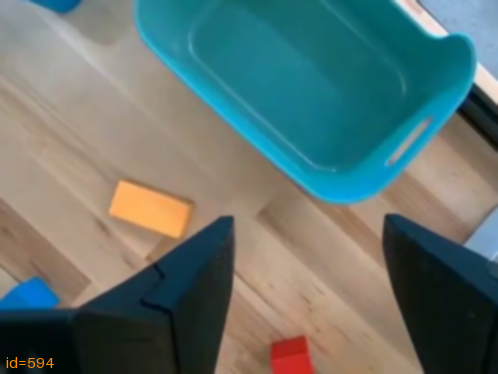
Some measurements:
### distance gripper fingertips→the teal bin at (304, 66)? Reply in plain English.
Distance from the fingertips to the teal bin at (304, 66): 23.4 centimetres.

